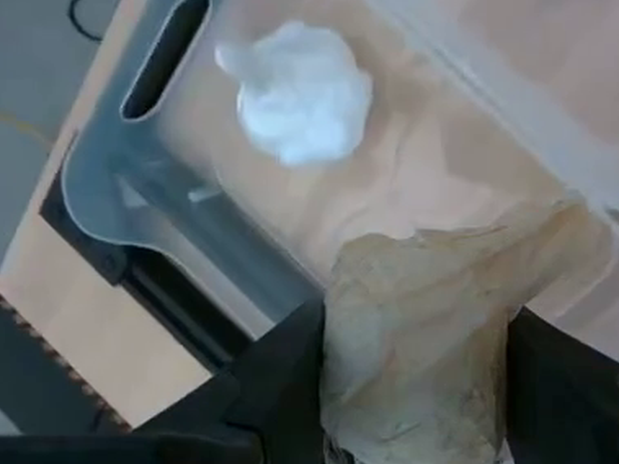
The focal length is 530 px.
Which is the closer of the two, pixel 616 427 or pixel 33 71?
pixel 616 427

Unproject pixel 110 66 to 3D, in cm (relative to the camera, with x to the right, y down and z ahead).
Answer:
(-10.2, -8.5, 28.3)

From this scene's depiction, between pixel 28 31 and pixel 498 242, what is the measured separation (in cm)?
163.2

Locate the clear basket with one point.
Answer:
[185,183]

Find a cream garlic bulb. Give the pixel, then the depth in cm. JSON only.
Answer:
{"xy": [412, 348], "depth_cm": 8.6}

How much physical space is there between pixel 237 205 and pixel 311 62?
10.6cm

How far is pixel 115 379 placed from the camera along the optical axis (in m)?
0.358

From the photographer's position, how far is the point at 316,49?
0.638ft

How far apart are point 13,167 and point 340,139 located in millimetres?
1641

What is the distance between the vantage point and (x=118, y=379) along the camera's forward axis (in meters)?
0.356

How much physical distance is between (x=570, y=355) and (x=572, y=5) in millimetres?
166

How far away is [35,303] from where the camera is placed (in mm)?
368

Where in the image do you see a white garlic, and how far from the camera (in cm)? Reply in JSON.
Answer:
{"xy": [304, 93], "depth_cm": 19.5}

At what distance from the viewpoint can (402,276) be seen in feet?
0.291

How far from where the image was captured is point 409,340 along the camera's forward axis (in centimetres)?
8.6

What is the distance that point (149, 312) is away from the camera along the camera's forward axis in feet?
0.977

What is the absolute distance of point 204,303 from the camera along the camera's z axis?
0.287 m

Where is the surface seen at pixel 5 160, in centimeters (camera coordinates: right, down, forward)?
(-86.8, -20.4, 160.7)

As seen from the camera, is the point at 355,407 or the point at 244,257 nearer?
the point at 355,407

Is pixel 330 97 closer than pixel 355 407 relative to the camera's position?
No
